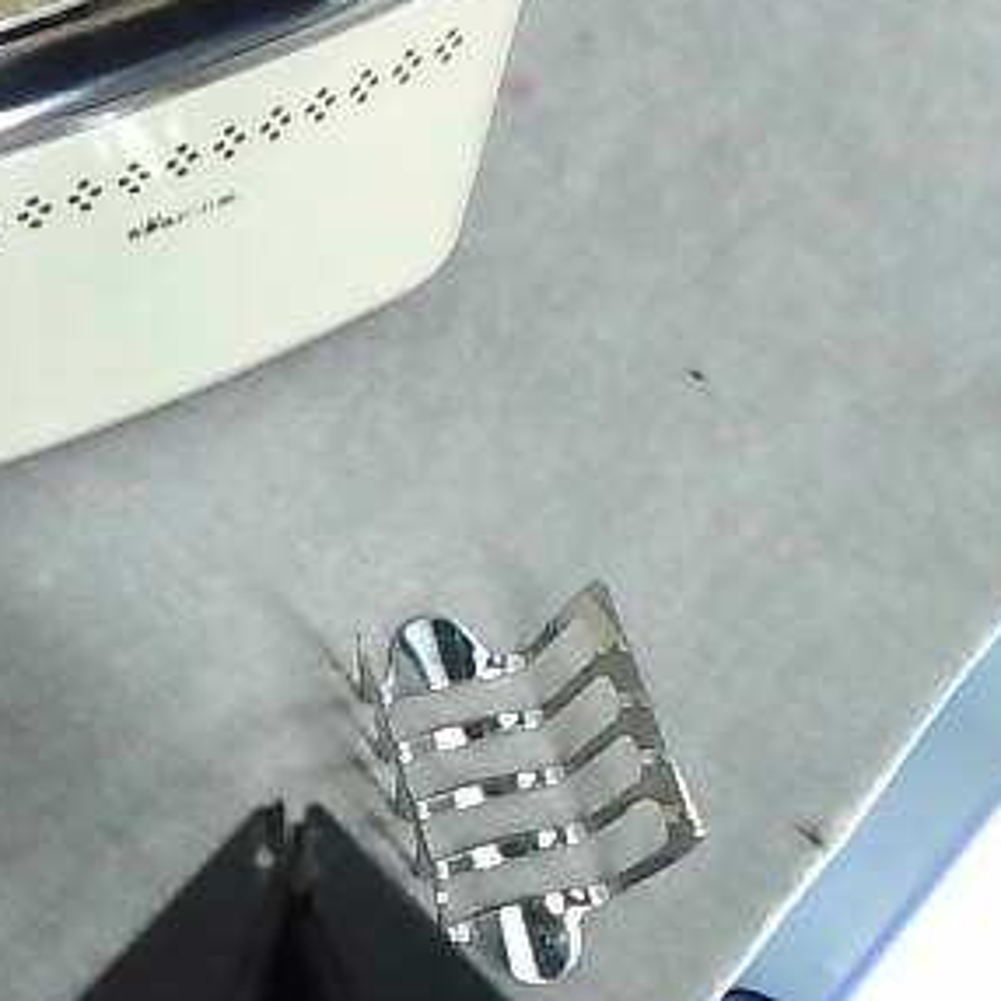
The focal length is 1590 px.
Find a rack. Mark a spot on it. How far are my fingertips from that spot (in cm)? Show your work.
Where the fingertips would meet: pixel (301, 919), depth ≈ 12.3 cm
Rack: pixel (526, 785), depth ≈ 49.1 cm
Ahead = object depth - fingertip depth = 49.1 - 12.3 = 36.8 cm
Right of the fingertips ≈ 7.2 cm
Down from the fingertips ≈ 4.7 cm
Total distance = sqrt(ahead^2 + right^2 + down^2) = sqrt(36.8^2 + 7.2^2 + 4.7^2) = 37.8 cm
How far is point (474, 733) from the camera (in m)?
0.496
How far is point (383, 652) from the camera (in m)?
0.506
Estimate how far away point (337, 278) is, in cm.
50.5
